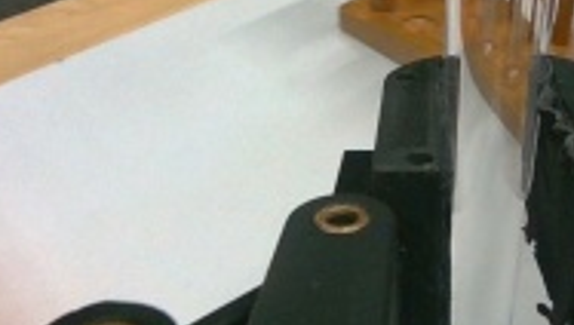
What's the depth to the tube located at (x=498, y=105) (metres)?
About 0.074 m
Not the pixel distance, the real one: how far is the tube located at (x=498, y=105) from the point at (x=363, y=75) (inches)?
About 10.2 in
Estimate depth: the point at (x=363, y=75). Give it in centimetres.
About 32.9 cm
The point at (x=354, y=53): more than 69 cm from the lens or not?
No
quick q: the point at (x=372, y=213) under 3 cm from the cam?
No
